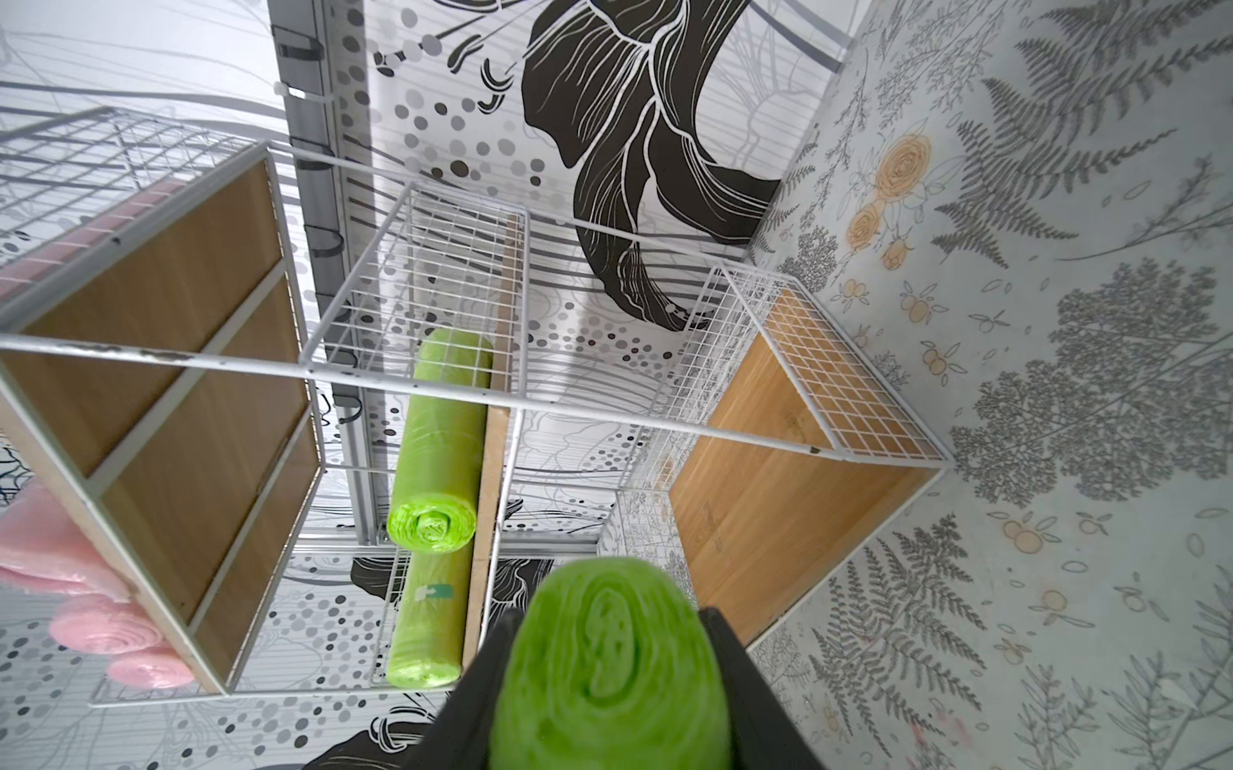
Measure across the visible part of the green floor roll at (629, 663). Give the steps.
Real span ≈ 3.6 cm
Opposite edges: (508, 663), (717, 663)
Span in pixels = 717 − 508 = 209 px
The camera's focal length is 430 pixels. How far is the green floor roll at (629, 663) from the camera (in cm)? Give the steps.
Distance from the camera = focal length × real span ÷ span in pixels = 430 × 3.6 ÷ 209 = 7.4 cm
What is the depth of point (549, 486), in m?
0.767
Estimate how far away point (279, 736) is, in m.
0.591
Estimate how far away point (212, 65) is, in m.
0.341
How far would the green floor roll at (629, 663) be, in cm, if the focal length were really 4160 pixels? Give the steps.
Distance from the camera = focal length × real span ÷ span in pixels = 4160 × 3.6 ÷ 209 = 71.7 cm
